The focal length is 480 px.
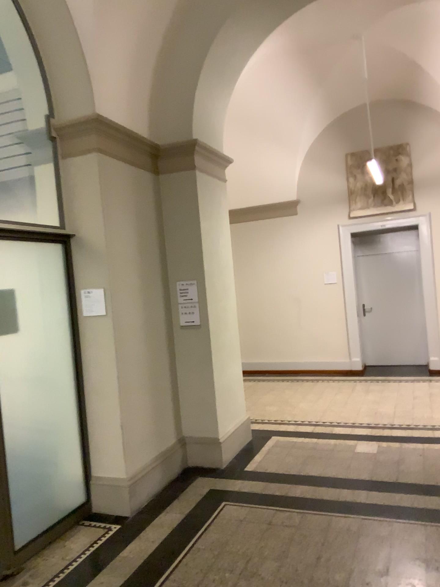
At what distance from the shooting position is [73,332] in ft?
12.7

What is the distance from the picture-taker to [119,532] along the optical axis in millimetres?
3387

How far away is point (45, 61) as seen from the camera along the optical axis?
3.66 meters

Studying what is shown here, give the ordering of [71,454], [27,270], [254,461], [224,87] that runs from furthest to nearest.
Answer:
[224,87]
[254,461]
[71,454]
[27,270]

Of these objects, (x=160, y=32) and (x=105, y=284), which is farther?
(x=160, y=32)

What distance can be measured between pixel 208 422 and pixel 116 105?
9.57 feet

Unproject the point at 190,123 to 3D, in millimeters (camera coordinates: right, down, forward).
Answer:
(-266, -1506, 4469)

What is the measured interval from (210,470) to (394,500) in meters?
1.60

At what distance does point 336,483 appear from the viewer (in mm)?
3832

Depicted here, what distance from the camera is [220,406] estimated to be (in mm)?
4633

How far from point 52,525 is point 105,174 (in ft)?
8.63

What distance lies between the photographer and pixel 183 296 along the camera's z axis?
4469mm

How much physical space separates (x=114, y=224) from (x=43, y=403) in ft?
4.78

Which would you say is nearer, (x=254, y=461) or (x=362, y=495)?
(x=362, y=495)

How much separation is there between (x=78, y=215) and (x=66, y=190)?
0.22 meters

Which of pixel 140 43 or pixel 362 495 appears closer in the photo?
pixel 362 495

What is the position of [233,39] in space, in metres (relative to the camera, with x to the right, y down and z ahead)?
(0.14, -2.33, 4.55)

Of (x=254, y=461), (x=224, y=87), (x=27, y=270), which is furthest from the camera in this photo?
(x=224, y=87)

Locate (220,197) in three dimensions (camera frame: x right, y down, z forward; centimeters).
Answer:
(1, -90, 488)

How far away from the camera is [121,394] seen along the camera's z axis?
373 centimetres

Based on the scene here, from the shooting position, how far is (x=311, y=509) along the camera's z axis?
11.4ft

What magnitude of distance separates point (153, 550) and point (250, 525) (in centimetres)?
67

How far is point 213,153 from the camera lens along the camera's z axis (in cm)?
466
